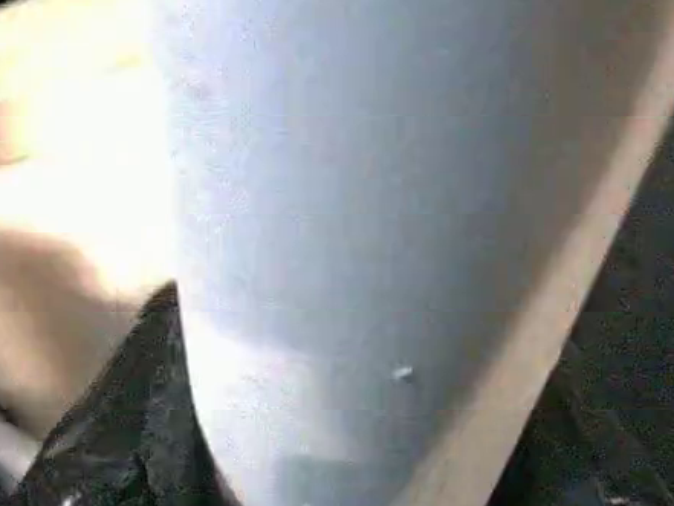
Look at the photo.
Q: Camera-to-leg at (379, 202) range? Give it in cm. Leave out the unit.
A: 4.8
Q: Camera-to-pixel (552, 450) range? Give it in cm. Leave out the unit.
A: 7.0
Q: Camera-to-pixel (392, 434) range? Give it in cm. Leave out the unit.
A: 6.1
Q: Camera-to-pixel (531, 450) range? Give it in cm. Leave out the unit.
A: 7.3
Q: Camera-to-pixel (508, 26) range? Give it in cm. Leave out the unit.
A: 4.1
Q: Camera-to-pixel (381, 471) range? Give it in cm. Leave out the unit.
A: 6.4
Q: distance from camera to pixel (138, 407)? Give it in cm. Leave out the unit.
A: 6.3
